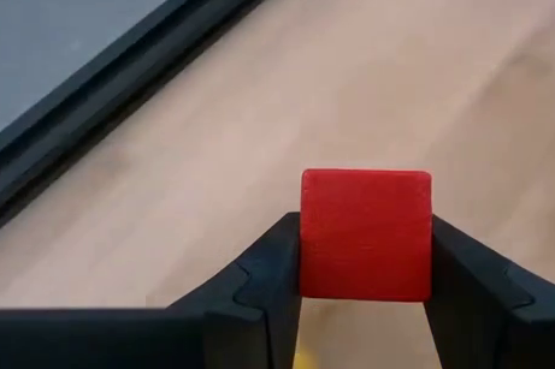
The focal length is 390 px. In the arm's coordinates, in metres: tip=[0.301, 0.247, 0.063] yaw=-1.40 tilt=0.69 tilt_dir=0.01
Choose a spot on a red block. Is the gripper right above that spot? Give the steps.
Red block: pixel (366, 234)
Spot straight below the gripper: (358, 238)
Offset right in the picture ≈ -0.003 m
Offset up in the picture ≈ -0.002 m
Picture right, in the arm's axes = (cos(yaw), sin(yaw)) = (cos(-1.40), sin(-1.40)) = (0.170, -0.985)
Picture up, in the arm's axes = (-sin(yaw), cos(yaw)) = (0.985, 0.170)
Move = offset right · picture right + offset up · picture up = -0.003 · (0.170, -0.985) + (-0.002) · (0.985, 0.170) = (-0.002, 0.003) m
New position = tip + move = (0.301, 0.247) + (-0.002, 0.003) = (0.299, 0.250) m
Distance to move = √((-0.002)² + 0.003²) = 0.004 m
Lined up (within 0.02 m)? 0.004 < 0.02, so yes
